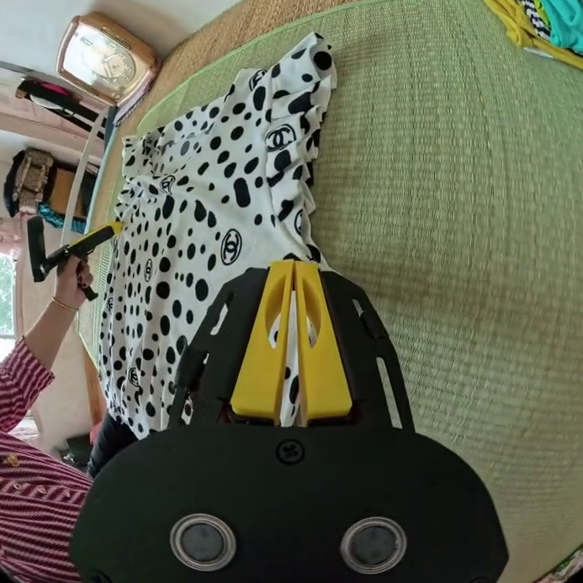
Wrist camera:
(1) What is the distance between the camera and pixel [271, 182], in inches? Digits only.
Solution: 6.3
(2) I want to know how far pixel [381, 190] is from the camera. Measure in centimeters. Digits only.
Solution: 12.4
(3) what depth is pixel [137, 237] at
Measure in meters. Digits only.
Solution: 0.302
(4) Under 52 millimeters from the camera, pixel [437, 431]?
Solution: Nope.
